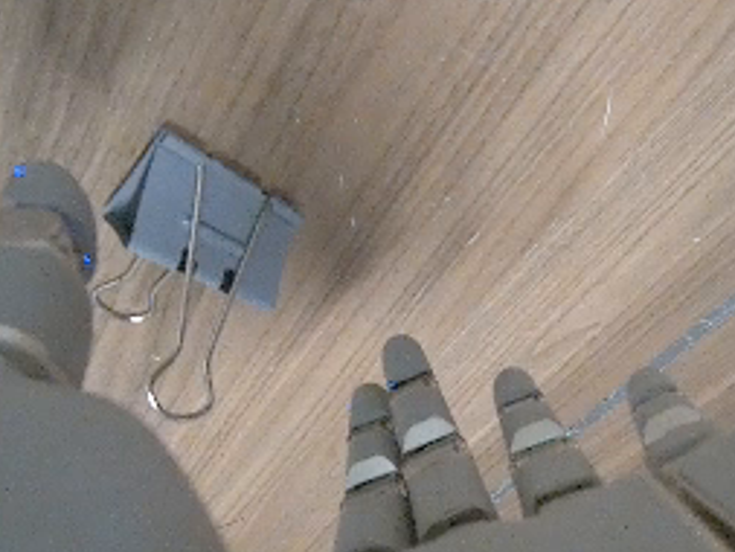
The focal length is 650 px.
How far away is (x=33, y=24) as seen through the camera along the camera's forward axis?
0.167 metres

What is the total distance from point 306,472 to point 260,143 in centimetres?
20.0

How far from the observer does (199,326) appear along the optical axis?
0.250m

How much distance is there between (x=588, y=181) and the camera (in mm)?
254

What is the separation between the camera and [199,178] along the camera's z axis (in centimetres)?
19.3

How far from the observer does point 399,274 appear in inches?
10.28

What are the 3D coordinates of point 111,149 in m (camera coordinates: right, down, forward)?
(-0.071, -0.031, 0.193)

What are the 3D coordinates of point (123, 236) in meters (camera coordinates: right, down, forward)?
(-0.069, -0.009, 0.193)

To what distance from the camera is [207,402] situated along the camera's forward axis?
0.921ft

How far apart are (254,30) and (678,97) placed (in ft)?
0.498

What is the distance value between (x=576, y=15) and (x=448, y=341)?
144 millimetres

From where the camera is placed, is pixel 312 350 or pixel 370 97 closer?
pixel 370 97

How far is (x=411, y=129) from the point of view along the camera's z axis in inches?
8.49

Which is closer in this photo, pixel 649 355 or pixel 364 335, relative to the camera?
pixel 364 335

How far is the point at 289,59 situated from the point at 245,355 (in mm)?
121

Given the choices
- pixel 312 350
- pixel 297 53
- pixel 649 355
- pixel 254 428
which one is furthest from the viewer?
pixel 649 355

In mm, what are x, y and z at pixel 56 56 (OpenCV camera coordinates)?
(-76, -48, 173)

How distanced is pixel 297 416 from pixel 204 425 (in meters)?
0.044

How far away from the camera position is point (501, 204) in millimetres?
250

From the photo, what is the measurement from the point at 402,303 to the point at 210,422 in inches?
4.05

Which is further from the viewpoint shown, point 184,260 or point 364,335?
point 364,335

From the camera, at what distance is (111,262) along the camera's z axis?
0.712 ft

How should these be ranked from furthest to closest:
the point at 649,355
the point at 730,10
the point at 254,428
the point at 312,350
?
the point at 649,355, the point at 254,428, the point at 312,350, the point at 730,10
